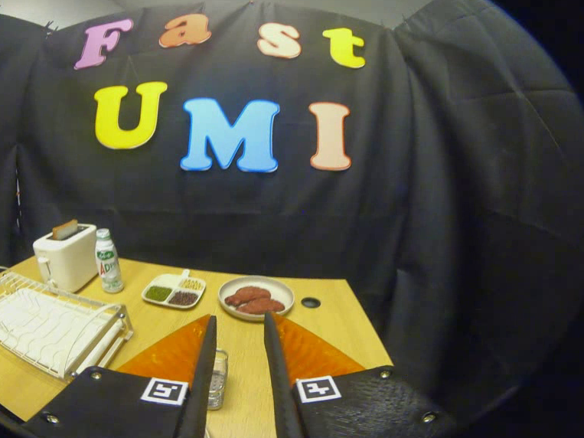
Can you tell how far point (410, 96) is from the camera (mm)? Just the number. 865
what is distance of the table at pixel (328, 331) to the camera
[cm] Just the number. 53.1
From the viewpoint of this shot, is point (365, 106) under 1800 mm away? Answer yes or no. yes
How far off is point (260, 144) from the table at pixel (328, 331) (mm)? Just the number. 719
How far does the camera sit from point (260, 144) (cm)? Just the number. 86.0
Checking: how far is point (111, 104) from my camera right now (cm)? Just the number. 68.0
